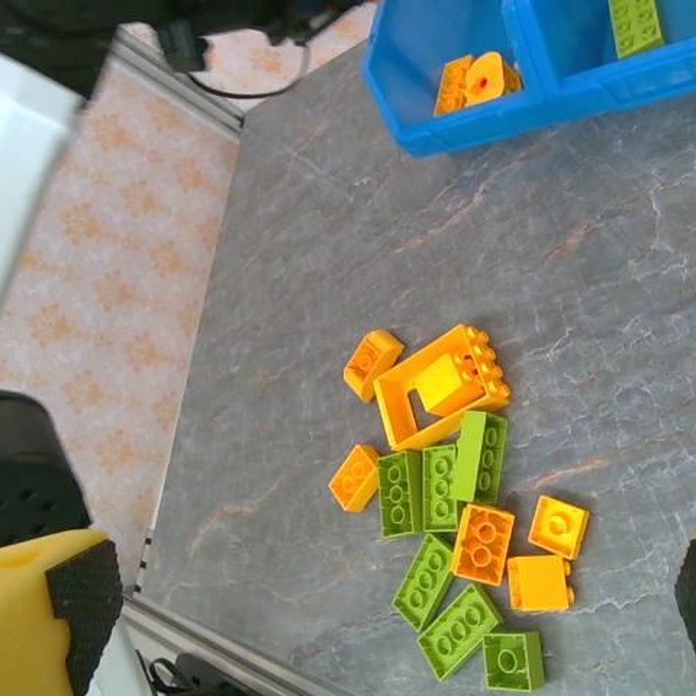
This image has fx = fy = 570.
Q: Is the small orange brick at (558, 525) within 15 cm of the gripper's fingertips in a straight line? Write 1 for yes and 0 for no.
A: 0
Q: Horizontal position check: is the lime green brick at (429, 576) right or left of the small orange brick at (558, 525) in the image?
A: left
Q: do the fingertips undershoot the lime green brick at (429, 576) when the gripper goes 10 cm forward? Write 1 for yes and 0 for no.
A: 1
